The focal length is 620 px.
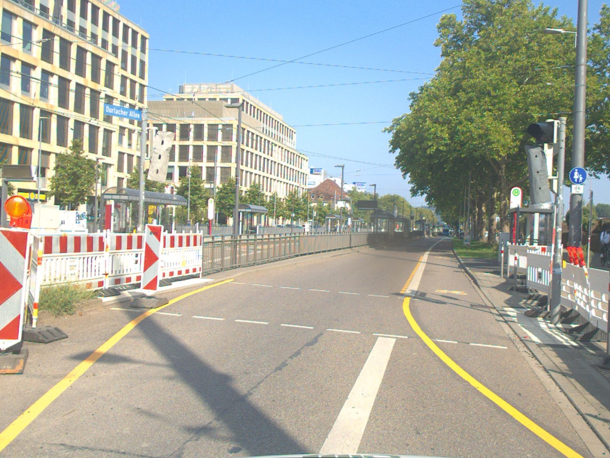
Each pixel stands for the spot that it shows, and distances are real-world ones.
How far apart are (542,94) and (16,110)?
45347 millimetres

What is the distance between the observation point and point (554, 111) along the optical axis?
37.0m

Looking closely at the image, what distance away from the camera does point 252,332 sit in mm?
8917

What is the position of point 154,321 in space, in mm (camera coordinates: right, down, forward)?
(-2347, 1377, 9705)

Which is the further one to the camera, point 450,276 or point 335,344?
point 450,276

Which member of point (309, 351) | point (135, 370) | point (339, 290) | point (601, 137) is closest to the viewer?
point (135, 370)

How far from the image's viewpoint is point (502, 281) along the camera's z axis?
20.5 metres

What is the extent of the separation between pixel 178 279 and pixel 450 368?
25.8 feet

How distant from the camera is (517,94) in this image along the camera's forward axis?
4141cm

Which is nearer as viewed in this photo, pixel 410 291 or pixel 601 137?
pixel 410 291

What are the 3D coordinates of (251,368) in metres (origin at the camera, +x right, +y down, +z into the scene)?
(-0.60, 1.49, 6.92)

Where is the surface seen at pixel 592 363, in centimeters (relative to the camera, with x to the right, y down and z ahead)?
(371, 165, 788)

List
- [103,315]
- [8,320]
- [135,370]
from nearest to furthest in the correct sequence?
[8,320] → [135,370] → [103,315]

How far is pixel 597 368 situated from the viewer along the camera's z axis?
7.48 metres

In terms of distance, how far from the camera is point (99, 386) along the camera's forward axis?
6.05m

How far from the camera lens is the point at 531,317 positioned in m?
12.0

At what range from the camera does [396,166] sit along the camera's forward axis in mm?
50072

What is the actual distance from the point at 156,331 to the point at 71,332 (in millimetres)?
1141

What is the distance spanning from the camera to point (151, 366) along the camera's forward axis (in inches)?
271

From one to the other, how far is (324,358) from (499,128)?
1212 inches

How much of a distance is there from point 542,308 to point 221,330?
7999 mm

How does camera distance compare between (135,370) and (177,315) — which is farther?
(177,315)

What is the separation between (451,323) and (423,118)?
3180 cm
